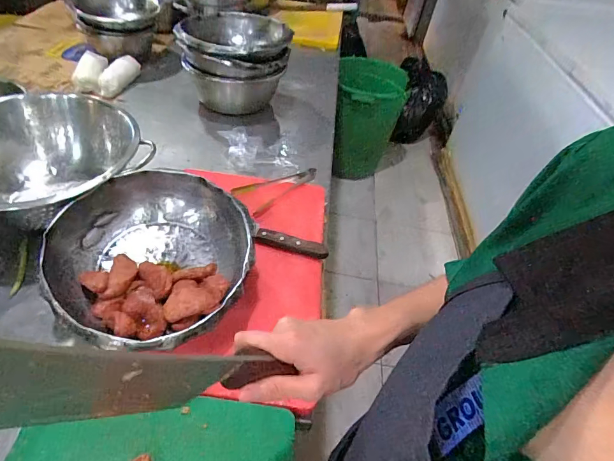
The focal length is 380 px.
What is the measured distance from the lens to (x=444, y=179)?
2541mm

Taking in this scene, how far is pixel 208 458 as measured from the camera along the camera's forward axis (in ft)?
1.291

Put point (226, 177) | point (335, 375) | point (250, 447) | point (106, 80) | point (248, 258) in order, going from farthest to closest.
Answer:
point (106, 80), point (226, 177), point (248, 258), point (250, 447), point (335, 375)

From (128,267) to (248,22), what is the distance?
0.812 metres

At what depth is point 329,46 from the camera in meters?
1.534

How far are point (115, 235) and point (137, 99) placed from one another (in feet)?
1.794

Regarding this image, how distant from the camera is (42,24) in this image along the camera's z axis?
1209mm

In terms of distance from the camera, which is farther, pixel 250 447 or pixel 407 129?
pixel 407 129

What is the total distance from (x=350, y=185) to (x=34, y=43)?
1.832 m

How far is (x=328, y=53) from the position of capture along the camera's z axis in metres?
1.514

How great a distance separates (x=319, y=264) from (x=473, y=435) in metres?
0.452

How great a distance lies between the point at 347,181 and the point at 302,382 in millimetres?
2289

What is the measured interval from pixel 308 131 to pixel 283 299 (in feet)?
1.912

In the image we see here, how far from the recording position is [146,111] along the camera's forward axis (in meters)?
0.958

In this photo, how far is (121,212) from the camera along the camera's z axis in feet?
1.934

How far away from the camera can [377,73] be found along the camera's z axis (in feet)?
7.567

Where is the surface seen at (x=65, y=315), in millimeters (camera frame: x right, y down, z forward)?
(-289, 102, 425)

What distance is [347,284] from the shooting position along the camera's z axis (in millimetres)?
1794

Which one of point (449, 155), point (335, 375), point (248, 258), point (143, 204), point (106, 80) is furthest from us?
point (449, 155)

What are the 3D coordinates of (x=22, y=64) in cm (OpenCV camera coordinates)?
(-85.3, -49.9, 105.7)

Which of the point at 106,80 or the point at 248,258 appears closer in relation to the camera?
the point at 248,258

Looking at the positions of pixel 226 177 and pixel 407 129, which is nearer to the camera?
pixel 226 177

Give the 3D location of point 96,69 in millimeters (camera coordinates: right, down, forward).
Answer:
(-588, -448, 1003)
